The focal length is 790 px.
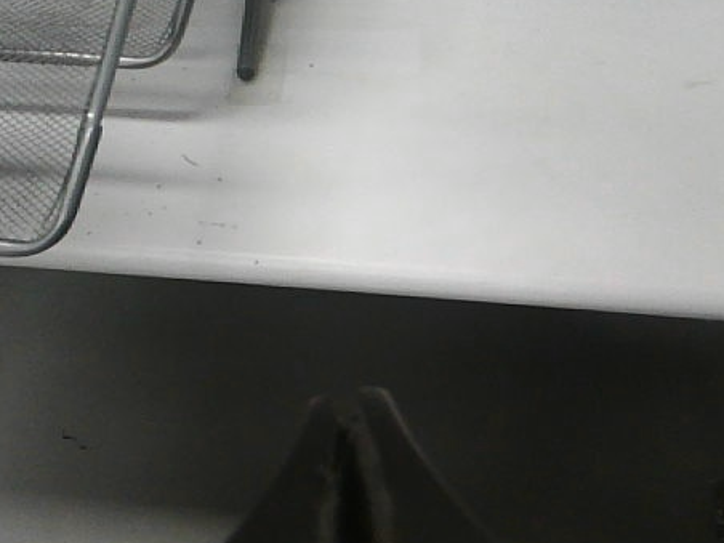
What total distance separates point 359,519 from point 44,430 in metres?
1.132

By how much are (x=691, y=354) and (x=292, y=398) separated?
528 mm

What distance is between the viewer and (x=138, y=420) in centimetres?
110.0

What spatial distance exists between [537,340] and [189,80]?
2.308 ft

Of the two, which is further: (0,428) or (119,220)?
(0,428)

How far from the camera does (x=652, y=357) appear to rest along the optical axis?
1.048 metres

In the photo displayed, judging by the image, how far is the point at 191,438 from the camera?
3.562 feet

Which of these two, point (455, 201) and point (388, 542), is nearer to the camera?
point (388, 542)

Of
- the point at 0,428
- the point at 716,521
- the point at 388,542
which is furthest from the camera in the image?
the point at 0,428

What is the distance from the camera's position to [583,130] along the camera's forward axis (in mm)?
416

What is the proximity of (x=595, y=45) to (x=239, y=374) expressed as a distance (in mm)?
783

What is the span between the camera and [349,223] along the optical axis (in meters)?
0.401

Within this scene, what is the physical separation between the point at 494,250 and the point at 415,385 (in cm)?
69.9

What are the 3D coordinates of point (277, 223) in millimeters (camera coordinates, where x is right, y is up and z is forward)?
(-43, 25, 403)

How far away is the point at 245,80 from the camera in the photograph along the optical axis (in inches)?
17.23

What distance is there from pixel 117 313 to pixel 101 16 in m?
0.753

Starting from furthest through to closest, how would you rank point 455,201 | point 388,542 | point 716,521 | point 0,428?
1. point 0,428
2. point 716,521
3. point 455,201
4. point 388,542

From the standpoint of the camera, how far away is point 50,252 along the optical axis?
15.89 inches

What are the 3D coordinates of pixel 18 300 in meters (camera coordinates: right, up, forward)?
(-0.510, -0.043, 1.167)

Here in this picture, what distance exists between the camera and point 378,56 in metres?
0.441

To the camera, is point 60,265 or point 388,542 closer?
point 388,542

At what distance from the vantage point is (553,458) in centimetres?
103.0

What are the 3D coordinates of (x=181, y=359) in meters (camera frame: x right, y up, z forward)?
(-0.256, -0.125, 1.118)
